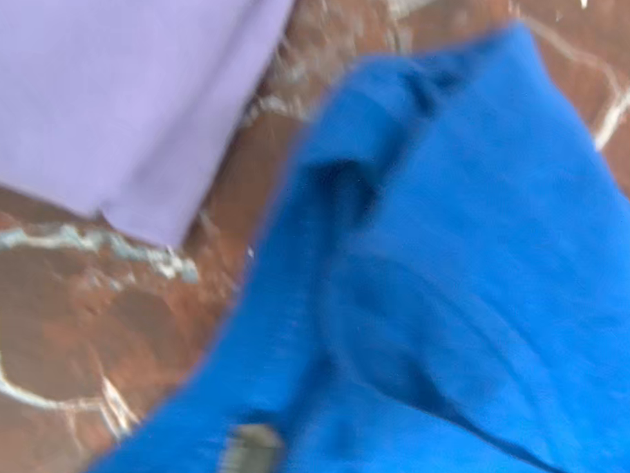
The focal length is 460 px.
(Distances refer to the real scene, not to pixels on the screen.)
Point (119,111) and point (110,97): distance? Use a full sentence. Measured point to point, point (119,111) and point (110,97) are 0.3 cm apart.
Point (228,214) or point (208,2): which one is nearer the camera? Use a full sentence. Between point (228,214) and point (208,2), the one more in the foreground is point (208,2).
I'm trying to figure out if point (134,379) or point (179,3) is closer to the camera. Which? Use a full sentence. Between point (134,379) and point (179,3), the one more in the foreground is point (179,3).
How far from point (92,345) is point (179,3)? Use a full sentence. Point (179,3) and point (92,345) are 9.0 cm apart.
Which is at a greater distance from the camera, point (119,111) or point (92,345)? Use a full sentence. Comparing point (119,111) with point (92,345), the object at greater depth is point (92,345).
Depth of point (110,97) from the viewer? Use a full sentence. The camera's distance to point (110,97) comes out to 10.2 cm.
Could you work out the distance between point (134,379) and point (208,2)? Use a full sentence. Point (208,2) lies at a distance from point (134,379) of about 9.7 cm.
